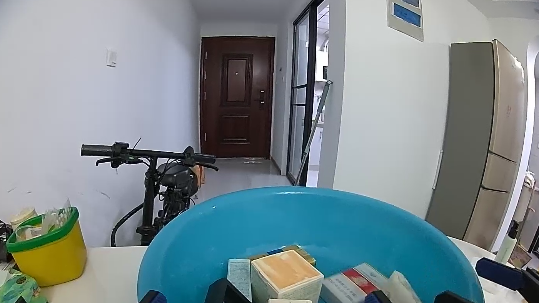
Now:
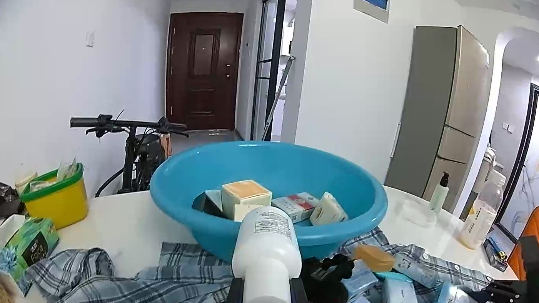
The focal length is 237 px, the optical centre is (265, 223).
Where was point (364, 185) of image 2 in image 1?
[448, 264]
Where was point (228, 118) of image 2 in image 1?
[264, 146]
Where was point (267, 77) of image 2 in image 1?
[303, 104]
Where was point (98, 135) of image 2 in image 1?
[113, 165]
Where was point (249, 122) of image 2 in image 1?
[286, 151]
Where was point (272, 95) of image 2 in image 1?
[308, 123]
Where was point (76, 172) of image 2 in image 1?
[67, 222]
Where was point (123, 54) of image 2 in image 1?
[151, 76]
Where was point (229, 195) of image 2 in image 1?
[263, 281]
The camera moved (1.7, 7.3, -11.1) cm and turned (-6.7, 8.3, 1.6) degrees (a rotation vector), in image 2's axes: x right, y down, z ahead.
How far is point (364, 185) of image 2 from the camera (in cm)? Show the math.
Match in image 1: (448, 264)
Lens distortion: too large to triangulate
Depth ≈ 36.1 cm
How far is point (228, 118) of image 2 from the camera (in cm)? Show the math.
Match in image 1: (264, 146)
Lens distortion: too large to triangulate
Depth ≈ 380.6 cm
